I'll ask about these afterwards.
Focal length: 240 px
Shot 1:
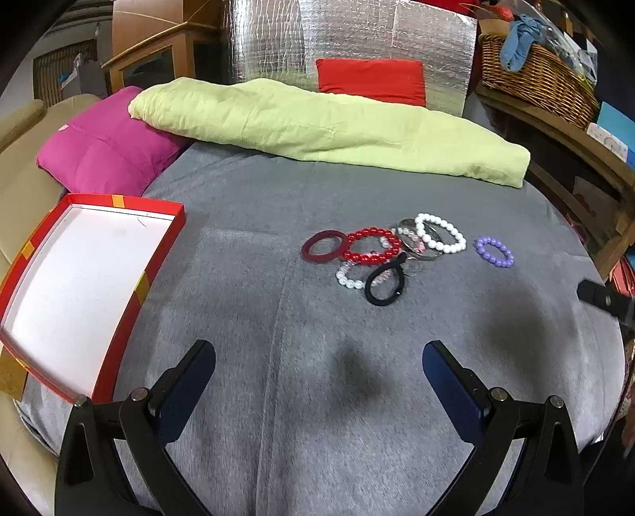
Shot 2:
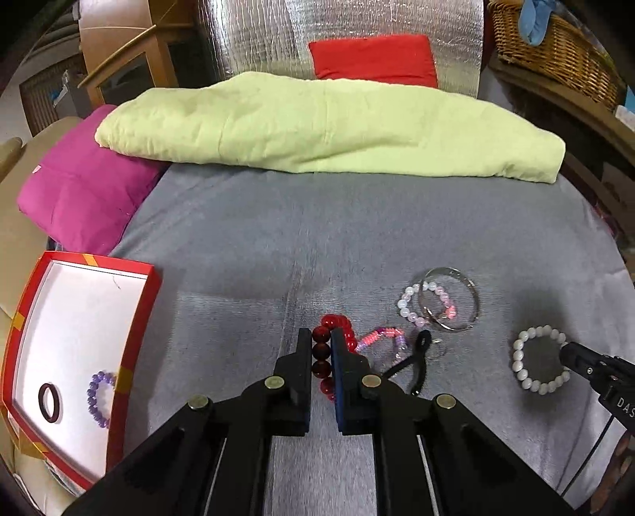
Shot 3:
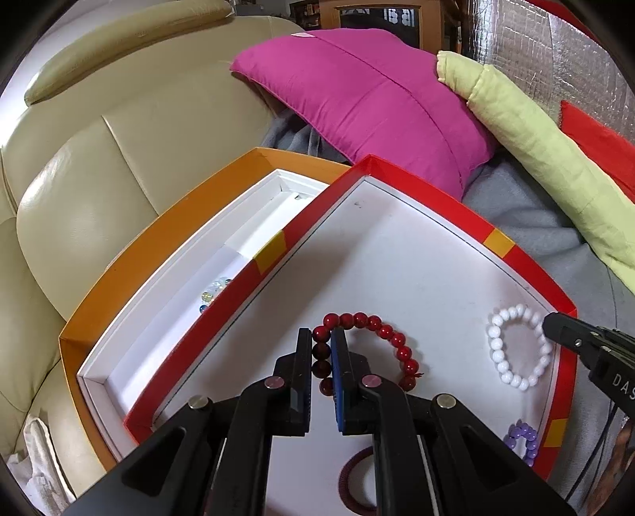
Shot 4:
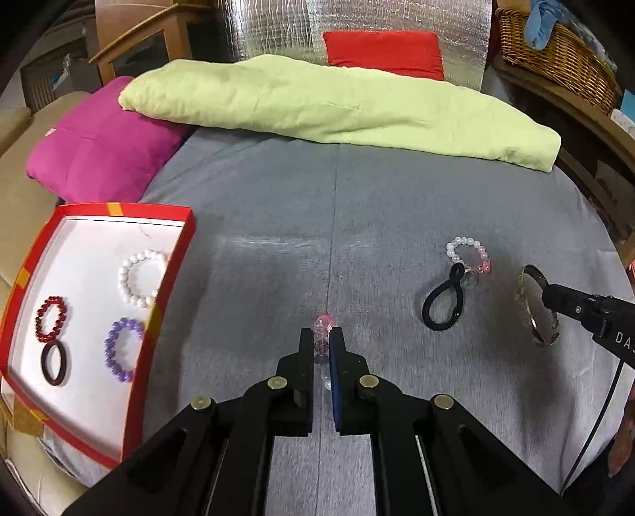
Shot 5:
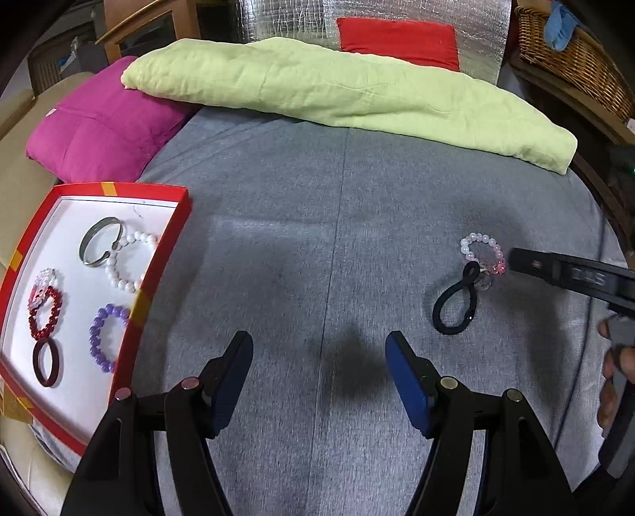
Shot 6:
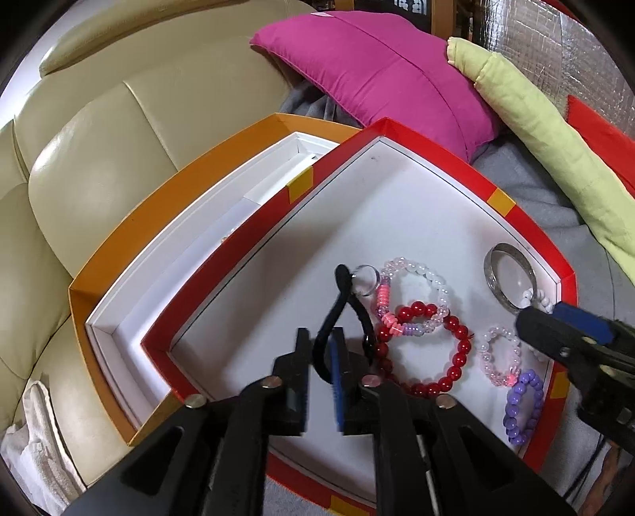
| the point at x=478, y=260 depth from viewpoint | 17 centimeters |
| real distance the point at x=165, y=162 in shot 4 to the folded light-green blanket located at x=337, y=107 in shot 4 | 32 centimeters |
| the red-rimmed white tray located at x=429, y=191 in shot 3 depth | 18 centimeters |
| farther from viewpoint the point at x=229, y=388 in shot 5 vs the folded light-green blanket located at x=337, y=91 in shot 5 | the folded light-green blanket located at x=337, y=91 in shot 5 |
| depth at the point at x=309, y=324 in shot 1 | 20 centimeters |
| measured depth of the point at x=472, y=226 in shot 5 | 21 centimeters |
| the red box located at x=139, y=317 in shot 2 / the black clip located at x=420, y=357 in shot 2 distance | 26 centimeters |
